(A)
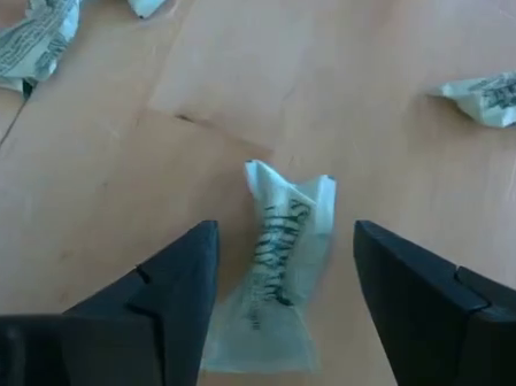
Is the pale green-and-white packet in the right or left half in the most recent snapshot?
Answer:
Right
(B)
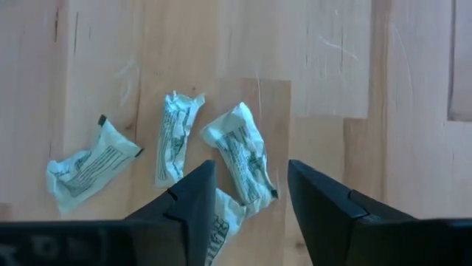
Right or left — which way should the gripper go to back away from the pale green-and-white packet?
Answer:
Right
